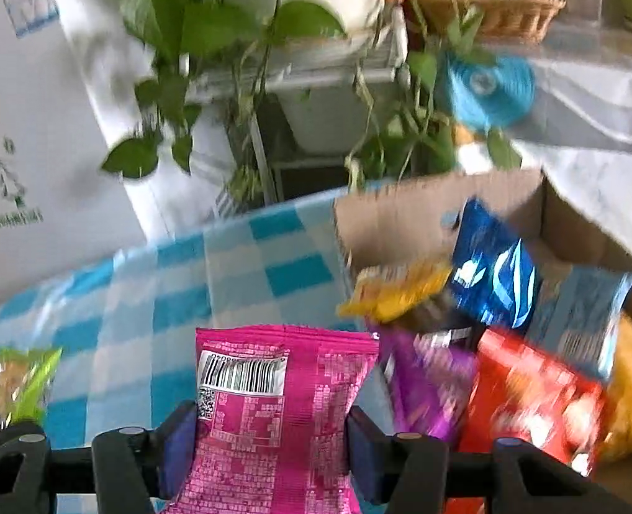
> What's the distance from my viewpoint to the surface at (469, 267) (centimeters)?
25.6
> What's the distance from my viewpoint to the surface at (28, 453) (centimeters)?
6.9
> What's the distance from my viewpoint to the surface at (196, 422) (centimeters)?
12.5
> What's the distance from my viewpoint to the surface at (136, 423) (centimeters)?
30.0
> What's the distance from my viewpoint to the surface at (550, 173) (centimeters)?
49.4
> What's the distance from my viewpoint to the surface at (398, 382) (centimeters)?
21.2
